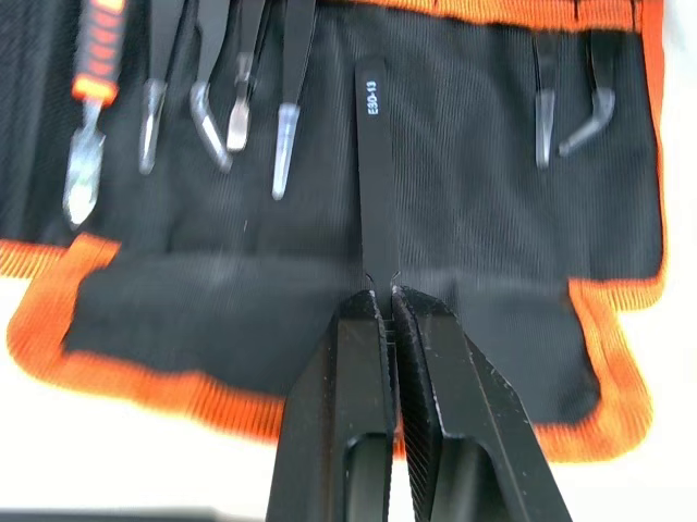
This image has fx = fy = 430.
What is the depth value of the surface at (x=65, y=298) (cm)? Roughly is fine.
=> 12 centimeters.
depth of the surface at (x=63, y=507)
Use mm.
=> 119 millimeters.
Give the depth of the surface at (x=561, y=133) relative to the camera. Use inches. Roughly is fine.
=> 5 inches.
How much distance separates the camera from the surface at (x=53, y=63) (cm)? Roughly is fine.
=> 12 centimeters.
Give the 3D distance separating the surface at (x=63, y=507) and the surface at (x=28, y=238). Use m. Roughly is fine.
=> 0.08 meters.
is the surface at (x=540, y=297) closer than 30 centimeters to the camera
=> Yes.
